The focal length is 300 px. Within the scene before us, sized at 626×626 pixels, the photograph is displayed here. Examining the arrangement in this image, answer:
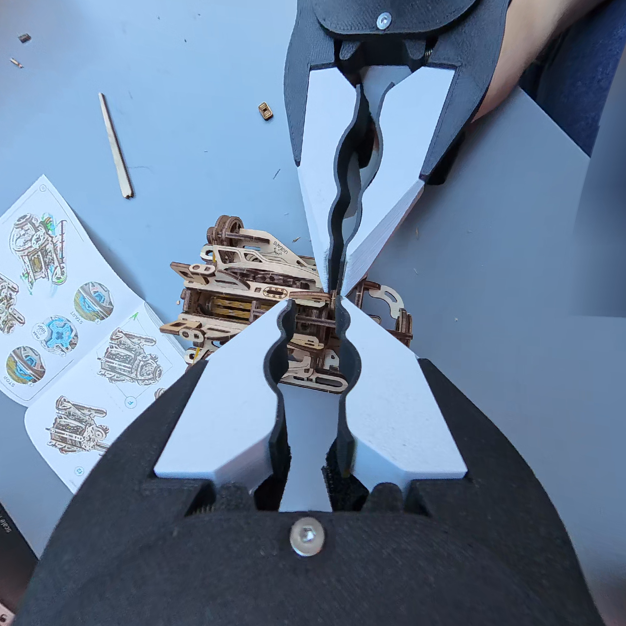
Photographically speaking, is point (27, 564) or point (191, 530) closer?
point (191, 530)

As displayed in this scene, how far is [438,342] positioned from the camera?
223mm

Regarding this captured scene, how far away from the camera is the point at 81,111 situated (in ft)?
0.904

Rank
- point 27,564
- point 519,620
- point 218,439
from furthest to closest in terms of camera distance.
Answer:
point 27,564
point 218,439
point 519,620

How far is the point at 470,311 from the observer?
0.728 ft

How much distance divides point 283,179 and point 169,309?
14.2cm

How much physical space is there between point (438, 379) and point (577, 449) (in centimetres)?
20.8

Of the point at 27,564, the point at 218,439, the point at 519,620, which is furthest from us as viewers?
the point at 27,564

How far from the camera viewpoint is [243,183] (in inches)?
9.92

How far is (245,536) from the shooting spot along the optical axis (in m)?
0.049

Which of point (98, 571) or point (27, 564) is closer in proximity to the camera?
point (98, 571)

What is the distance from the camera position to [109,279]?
0.818 ft

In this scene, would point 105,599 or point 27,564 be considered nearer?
point 105,599

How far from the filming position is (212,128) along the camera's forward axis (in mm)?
259

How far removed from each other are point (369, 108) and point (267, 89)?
0.458ft

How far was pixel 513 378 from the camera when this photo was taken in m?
0.214

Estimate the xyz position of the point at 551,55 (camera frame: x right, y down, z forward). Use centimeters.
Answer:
(20.1, -21.6, 26.0)

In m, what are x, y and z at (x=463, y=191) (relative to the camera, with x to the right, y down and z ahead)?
(0.114, -0.091, 0.229)

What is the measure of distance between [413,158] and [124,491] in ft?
0.487

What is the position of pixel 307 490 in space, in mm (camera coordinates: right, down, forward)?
(-4, 138, 226)

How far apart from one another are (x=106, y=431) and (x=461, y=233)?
318 millimetres

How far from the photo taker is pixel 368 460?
0.066 m

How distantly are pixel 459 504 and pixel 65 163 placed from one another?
1.210ft
